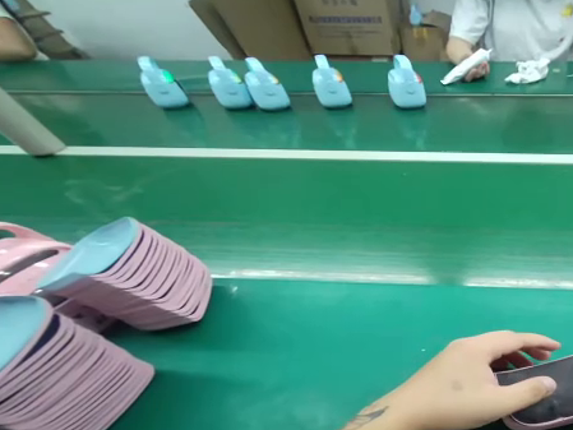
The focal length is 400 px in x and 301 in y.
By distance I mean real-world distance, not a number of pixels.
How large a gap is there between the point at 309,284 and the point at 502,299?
24.4cm

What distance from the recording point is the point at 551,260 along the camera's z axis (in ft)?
1.465

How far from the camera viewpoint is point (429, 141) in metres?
1.040

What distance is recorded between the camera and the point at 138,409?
439 mm

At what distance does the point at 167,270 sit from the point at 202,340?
103 mm

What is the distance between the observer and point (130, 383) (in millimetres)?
440

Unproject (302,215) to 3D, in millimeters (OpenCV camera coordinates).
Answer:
(24, -2, 721)

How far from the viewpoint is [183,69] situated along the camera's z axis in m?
1.940

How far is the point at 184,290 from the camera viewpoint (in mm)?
519

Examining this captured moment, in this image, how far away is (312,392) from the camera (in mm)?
375

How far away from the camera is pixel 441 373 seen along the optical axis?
0.255 m

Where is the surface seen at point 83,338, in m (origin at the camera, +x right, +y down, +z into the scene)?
(-0.158, 0.140, 0.418)

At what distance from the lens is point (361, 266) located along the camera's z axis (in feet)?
1.810

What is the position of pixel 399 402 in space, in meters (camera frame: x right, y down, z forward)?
(0.064, 0.168, 0.252)
